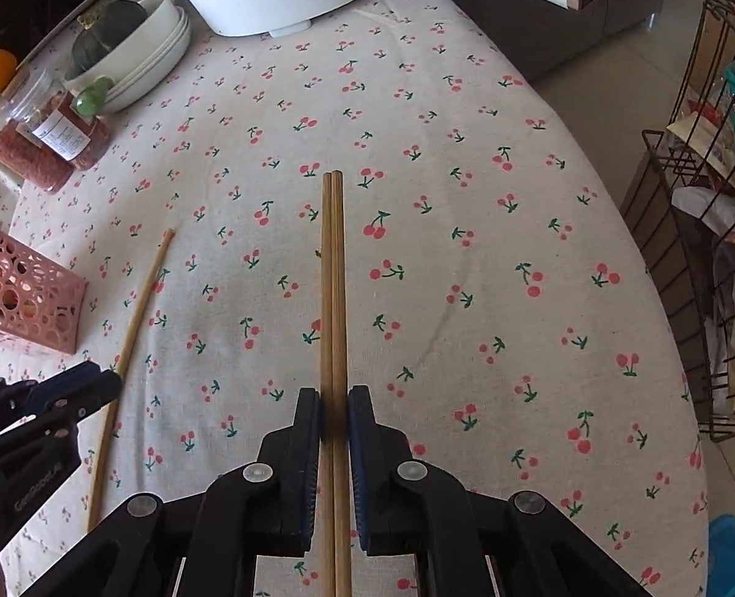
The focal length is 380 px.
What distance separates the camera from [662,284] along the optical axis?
12.15 inches

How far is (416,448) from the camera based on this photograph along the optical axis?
16.2cm

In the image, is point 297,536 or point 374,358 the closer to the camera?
point 297,536

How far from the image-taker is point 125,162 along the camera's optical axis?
0.29 meters

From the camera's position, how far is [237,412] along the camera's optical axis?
18.9 centimetres

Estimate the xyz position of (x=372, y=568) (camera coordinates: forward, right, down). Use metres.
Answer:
(0.144, 0.005, 0.125)

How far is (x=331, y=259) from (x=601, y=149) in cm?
61.3

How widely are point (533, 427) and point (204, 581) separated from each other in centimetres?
14.7

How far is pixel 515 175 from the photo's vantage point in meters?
0.20

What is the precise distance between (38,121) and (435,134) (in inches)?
14.32

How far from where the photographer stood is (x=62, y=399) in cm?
14.1

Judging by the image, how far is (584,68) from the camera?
0.57m

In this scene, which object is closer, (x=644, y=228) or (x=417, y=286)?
(x=417, y=286)

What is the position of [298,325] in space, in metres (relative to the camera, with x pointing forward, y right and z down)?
(0.198, -0.036, 0.014)

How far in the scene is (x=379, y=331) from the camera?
0.19 m

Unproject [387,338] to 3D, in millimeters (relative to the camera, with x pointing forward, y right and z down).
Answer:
(185, 10, 20)

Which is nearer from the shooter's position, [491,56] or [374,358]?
[374,358]

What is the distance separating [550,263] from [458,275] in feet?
0.16

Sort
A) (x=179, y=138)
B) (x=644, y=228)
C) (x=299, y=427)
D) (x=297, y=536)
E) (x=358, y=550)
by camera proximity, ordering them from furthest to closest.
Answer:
(x=644, y=228) → (x=179, y=138) → (x=358, y=550) → (x=299, y=427) → (x=297, y=536)

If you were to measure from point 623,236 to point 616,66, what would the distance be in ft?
2.38

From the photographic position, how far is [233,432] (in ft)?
0.61

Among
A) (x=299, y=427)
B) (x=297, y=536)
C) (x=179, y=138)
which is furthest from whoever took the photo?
(x=179, y=138)

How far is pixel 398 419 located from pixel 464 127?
0.579 ft
